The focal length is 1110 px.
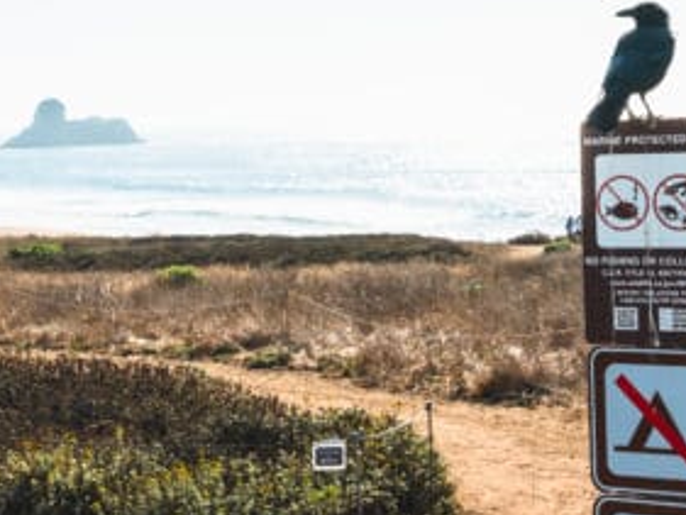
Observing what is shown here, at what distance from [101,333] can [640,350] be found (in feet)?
60.8

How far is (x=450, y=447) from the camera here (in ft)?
41.0

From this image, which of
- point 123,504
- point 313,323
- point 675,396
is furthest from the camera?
point 313,323

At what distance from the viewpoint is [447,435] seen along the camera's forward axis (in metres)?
13.1

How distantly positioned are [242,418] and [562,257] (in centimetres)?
2261

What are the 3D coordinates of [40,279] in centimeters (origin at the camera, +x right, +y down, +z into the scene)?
(-775, 54, 2899)

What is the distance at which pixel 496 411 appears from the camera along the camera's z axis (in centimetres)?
1437

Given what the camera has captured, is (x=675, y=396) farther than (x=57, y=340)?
No

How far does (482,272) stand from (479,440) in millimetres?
13228

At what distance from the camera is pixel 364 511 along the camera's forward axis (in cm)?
913

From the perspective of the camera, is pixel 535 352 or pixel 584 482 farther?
pixel 535 352

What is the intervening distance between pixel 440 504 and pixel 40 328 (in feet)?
44.5

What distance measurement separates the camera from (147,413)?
465 inches

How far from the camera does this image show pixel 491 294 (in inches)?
841

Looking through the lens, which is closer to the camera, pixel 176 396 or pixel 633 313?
pixel 633 313

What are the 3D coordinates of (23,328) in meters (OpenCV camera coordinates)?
(-6.14, 1.35, 21.80)

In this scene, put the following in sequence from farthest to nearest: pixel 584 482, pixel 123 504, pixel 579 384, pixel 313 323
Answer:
pixel 313 323 > pixel 579 384 > pixel 584 482 > pixel 123 504

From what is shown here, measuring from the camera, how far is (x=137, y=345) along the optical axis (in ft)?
65.3

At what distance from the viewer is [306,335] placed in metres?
19.3

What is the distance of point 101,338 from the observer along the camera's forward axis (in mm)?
20557

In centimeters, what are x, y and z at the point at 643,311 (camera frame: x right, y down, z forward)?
(85, 15, 312)

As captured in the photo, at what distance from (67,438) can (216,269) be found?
20410mm

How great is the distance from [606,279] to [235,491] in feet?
20.8
